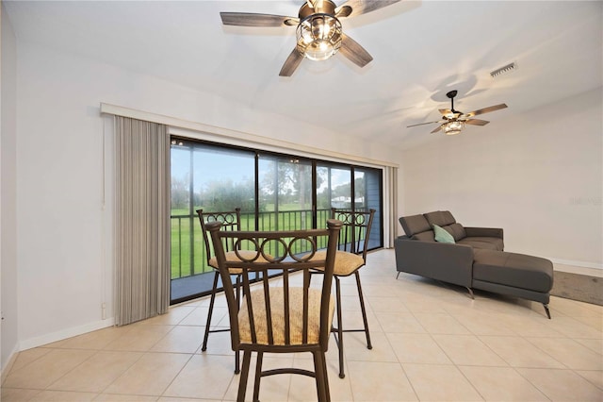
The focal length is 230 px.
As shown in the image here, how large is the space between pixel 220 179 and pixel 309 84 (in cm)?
161

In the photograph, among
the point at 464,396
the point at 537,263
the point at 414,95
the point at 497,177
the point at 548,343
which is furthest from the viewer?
the point at 497,177

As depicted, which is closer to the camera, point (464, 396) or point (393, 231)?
point (464, 396)

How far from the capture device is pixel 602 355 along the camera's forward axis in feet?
5.60

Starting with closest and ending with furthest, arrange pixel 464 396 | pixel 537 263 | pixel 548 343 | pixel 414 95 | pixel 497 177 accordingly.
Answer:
pixel 464 396 → pixel 548 343 → pixel 537 263 → pixel 414 95 → pixel 497 177

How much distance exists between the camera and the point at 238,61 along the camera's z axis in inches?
88.0

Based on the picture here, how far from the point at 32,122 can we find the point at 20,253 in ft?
3.31

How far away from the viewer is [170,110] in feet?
7.85

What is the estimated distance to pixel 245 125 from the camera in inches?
118

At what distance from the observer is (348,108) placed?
344 cm

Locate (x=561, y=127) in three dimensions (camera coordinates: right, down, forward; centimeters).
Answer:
(476, -134, 423)

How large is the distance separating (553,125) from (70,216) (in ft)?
23.7

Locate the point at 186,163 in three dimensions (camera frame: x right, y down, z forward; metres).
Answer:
(-1.35, -0.44, 2.71)

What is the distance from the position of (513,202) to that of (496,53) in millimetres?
3437

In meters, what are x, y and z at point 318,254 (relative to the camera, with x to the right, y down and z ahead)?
(0.11, 0.34, 1.46)

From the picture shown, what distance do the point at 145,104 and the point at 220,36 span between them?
1001 mm

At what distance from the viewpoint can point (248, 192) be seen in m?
3.20

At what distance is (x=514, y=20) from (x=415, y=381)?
10.6 feet

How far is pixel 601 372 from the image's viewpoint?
5.07 ft

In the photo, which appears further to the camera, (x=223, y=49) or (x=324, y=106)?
(x=324, y=106)

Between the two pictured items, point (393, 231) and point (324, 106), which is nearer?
point (324, 106)

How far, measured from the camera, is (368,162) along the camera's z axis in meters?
4.98

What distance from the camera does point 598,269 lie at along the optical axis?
384 cm
